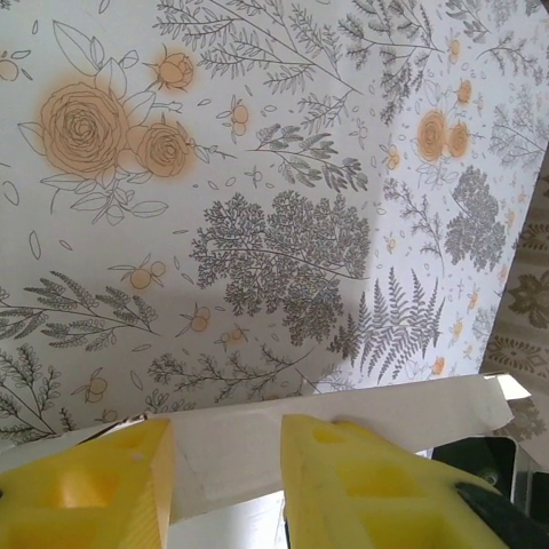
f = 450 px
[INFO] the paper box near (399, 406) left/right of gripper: Right
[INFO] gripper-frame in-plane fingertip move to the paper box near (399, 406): Right 7 cm, down 5 cm
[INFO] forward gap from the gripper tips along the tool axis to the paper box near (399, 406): 6 cm
